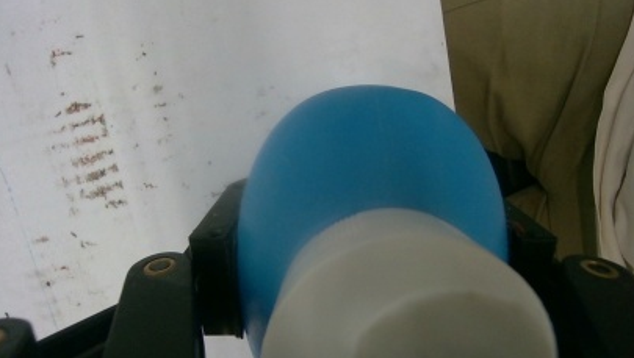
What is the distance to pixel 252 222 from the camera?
0.089m

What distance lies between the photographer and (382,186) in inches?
3.32

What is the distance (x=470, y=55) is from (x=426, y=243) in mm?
318

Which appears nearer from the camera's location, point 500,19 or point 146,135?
point 146,135

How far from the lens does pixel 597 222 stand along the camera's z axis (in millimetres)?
297

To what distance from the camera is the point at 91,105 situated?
0.221 metres

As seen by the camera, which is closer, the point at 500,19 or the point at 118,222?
the point at 118,222

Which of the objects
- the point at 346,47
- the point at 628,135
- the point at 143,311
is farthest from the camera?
the point at 628,135

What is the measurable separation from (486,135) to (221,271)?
0.353 m

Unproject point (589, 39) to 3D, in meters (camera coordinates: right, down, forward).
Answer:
(0.236, -0.121, 0.288)

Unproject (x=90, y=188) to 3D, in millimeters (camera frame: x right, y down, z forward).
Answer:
(-152, 6, 229)

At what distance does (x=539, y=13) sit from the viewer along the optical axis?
30.0 cm

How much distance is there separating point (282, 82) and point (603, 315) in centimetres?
19.2

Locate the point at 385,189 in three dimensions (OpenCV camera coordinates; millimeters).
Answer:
(17, 3, 84)

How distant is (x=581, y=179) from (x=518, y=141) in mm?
66

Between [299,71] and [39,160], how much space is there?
182 millimetres

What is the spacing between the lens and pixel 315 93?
0.217m

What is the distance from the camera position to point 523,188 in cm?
41.3

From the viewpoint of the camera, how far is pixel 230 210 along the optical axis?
0.351 feet

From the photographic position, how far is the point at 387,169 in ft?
0.283

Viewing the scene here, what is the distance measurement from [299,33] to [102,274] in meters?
0.212

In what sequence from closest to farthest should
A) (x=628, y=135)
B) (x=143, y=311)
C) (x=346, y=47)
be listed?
(x=143, y=311), (x=346, y=47), (x=628, y=135)

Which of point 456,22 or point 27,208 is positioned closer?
point 27,208
